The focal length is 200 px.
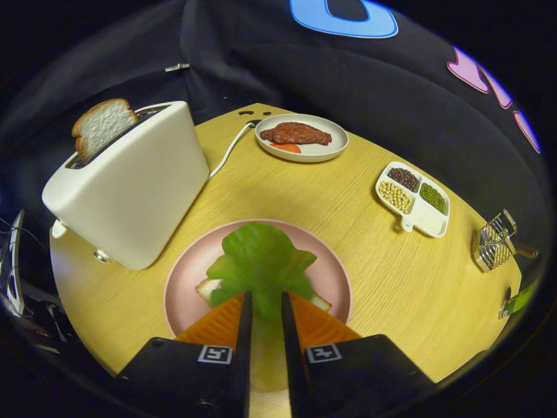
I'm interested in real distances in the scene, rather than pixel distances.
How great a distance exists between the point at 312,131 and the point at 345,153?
0.293 ft

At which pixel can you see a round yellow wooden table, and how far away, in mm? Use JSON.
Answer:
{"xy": [359, 253], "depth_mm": 243}

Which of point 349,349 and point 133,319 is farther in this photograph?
point 133,319

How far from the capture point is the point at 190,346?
0.192ft

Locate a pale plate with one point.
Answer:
(335, 146)

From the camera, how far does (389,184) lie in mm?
302

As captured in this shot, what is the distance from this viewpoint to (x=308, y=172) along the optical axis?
344mm

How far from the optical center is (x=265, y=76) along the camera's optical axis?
1.683ft

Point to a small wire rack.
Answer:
(494,245)

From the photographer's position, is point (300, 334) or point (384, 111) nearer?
point (300, 334)

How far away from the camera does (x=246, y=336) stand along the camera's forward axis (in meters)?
0.080

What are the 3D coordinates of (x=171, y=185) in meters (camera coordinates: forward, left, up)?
(0.220, 0.134, 0.036)

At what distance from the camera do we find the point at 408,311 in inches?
7.16

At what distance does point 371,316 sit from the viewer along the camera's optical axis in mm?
185

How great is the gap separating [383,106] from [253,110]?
1.251 ft

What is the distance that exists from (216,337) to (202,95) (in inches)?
37.74

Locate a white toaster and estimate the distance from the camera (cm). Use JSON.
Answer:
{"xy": [131, 188], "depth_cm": 15.7}

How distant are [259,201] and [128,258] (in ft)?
0.686

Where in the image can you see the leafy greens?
(262,259)

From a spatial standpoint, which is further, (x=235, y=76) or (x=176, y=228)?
(x=235, y=76)

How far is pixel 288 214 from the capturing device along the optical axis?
0.285 m

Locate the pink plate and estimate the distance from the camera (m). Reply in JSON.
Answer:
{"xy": [182, 278], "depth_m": 0.184}

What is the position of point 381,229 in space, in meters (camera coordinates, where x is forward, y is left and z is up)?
(0.268, -0.157, -0.033)
